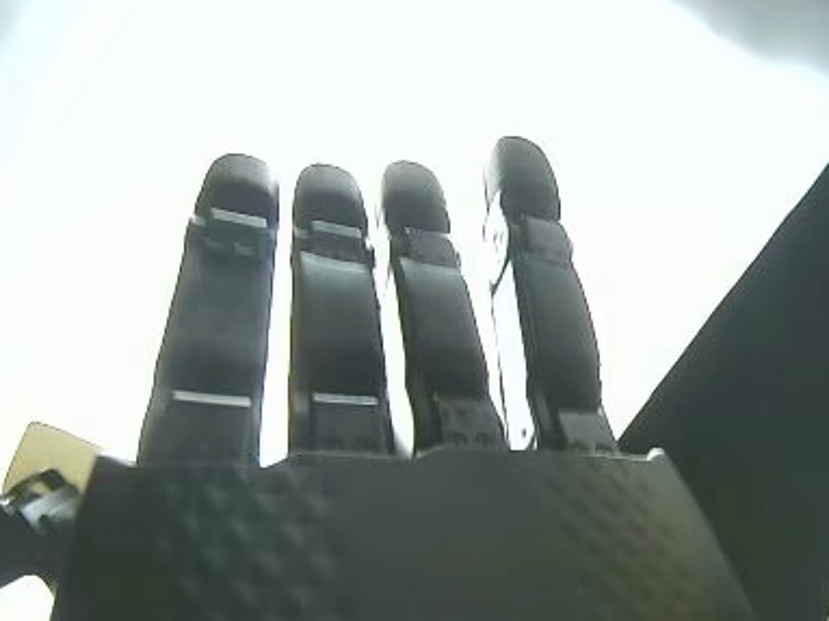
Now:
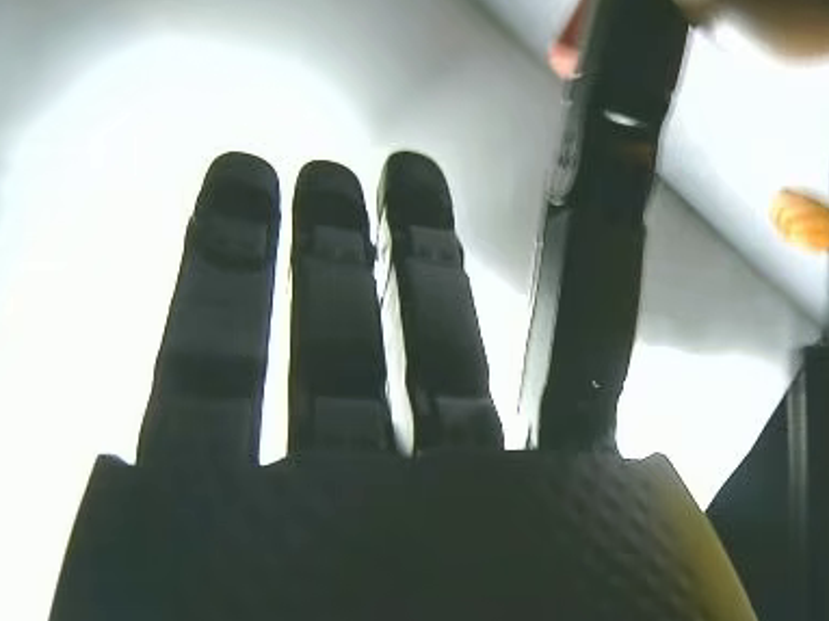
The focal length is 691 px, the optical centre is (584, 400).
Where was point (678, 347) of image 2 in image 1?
[755, 46]
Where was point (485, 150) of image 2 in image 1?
out of view
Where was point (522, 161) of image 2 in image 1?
out of view
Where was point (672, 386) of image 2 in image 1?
[746, 89]
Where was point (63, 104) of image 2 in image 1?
out of view
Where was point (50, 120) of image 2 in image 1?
out of view
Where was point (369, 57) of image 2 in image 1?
out of view
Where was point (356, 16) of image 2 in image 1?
out of view
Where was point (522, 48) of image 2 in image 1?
out of view
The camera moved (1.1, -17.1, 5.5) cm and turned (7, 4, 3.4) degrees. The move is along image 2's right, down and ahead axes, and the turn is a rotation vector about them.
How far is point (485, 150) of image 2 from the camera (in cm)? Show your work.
In image 1: out of view, so can't triangulate
Estimated depth ≈ 37.0 cm
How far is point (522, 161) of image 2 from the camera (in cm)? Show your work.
In image 1: out of view, so can't triangulate
Estimated depth ≈ 38.2 cm
